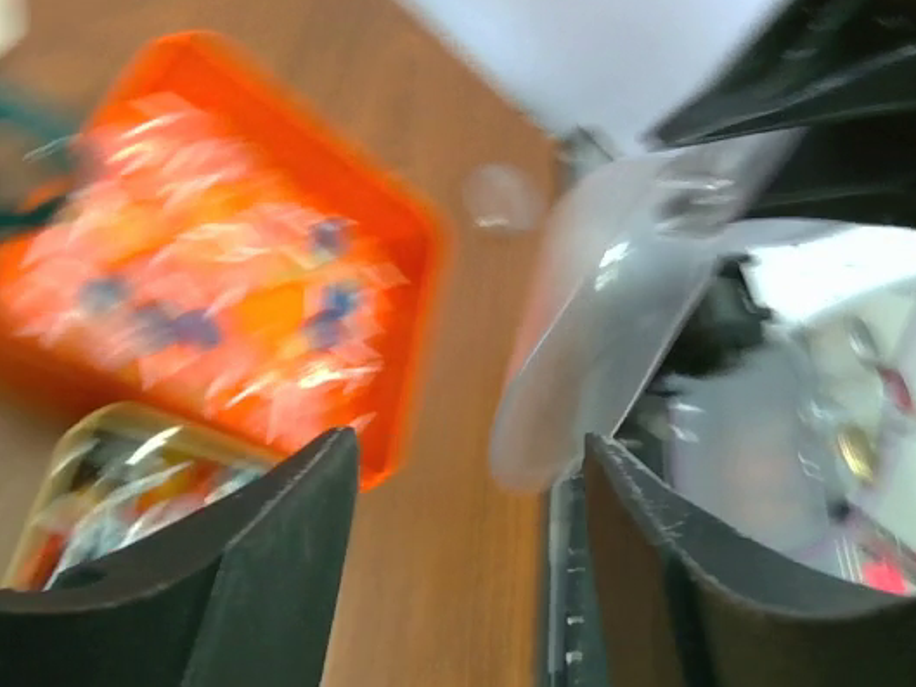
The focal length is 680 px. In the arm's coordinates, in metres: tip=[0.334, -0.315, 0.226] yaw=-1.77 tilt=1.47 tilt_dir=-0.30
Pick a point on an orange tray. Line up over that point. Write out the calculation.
Orange tray: pixel (51, 352)
Where the gripper would land: (135, 600)
Gap right in the picture ~ -0.066 m
Gap up in the picture ~ 0.066 m
Picture right, in the arm's axes = (cos(yaw), sin(yaw)) = (cos(-1.77), sin(-1.77)) = (-0.198, -0.980)
Picture up, in the arm's axes = (-sin(yaw), cos(yaw)) = (0.980, -0.198)
Move = gap right * picture right + gap up * picture up = -0.066 * (-0.198, -0.980) + 0.066 * (0.980, -0.198) = (0.078, 0.052) m
New position = tip + move = (0.334, -0.315) + (0.078, 0.052) = (0.412, -0.263) m
Distance to move = sqrt(0.078**2 + 0.052**2) = 0.094 m
Lined up before moving (within 0.02 m)? 0.094 >= 0.02, so no
